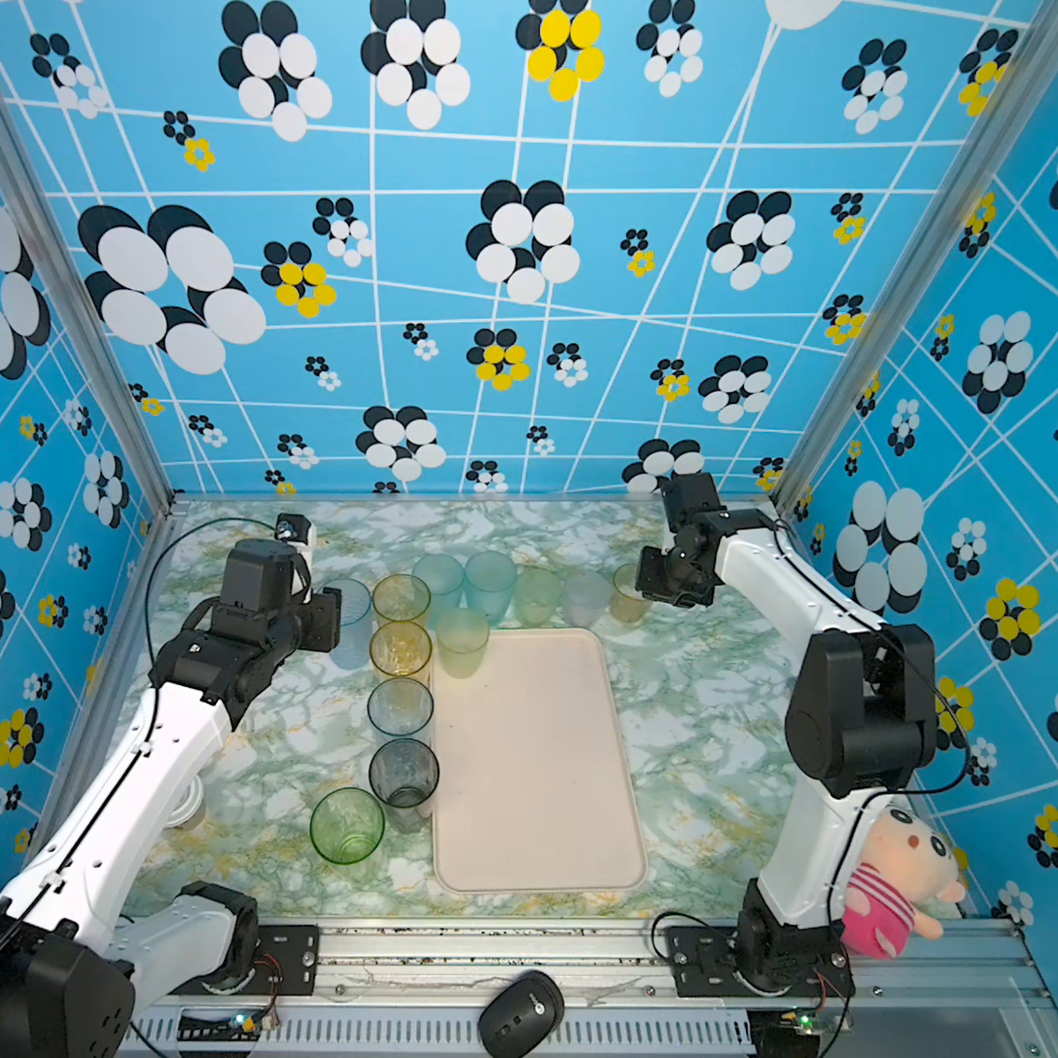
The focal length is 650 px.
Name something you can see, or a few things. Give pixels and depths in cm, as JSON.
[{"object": "beige plastic tray", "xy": [540, 792], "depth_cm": 87.4}, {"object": "grey-blue clear cup", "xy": [406, 706], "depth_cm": 85.2}, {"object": "amber cup back", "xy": [412, 599], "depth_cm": 97.4}]
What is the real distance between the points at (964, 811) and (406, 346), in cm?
101.2
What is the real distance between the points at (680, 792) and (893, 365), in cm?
71.3
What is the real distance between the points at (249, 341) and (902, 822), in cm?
110.2
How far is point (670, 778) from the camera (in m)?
0.892
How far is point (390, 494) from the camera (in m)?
1.269
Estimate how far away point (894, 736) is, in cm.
52.2
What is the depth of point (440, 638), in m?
0.929
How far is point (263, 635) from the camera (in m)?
0.580
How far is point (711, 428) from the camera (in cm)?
112.7
